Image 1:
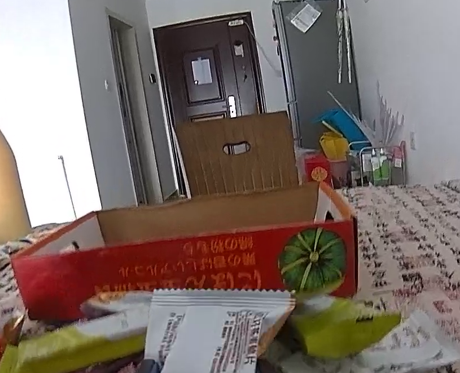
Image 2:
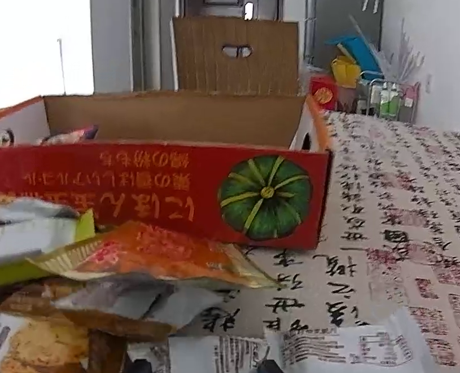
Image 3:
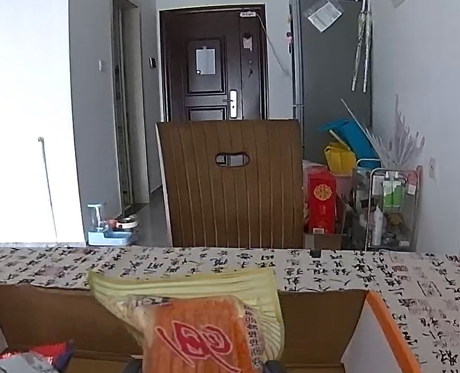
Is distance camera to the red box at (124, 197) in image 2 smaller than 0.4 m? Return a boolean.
True
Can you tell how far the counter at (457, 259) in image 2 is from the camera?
Approx. 0.29 m
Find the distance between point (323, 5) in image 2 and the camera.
Approx. 2.86 m
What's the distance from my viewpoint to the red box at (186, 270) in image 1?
Approx. 0.36 m
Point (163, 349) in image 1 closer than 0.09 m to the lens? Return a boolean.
False
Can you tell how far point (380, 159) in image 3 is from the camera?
Approx. 2.40 m
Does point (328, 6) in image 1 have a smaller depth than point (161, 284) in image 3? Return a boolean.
False
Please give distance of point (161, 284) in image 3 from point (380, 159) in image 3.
Approx. 2.42 m
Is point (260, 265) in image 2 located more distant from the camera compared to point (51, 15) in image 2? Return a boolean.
False
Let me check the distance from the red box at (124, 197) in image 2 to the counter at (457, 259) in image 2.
Approx. 0.25 m
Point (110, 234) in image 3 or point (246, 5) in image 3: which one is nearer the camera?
Point (110, 234) in image 3
